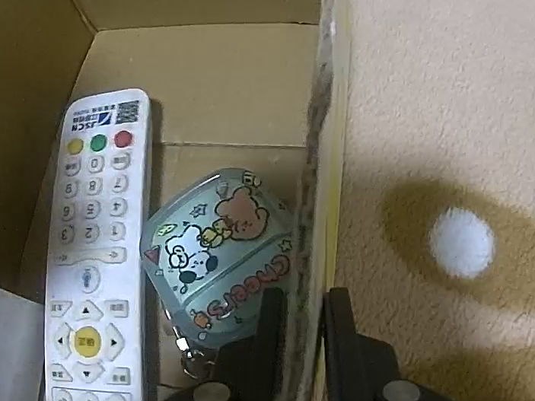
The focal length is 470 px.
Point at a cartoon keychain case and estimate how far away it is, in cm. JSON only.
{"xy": [221, 256], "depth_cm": 15.2}
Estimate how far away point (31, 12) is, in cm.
17.8
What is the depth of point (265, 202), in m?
0.161
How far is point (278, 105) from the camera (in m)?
0.204
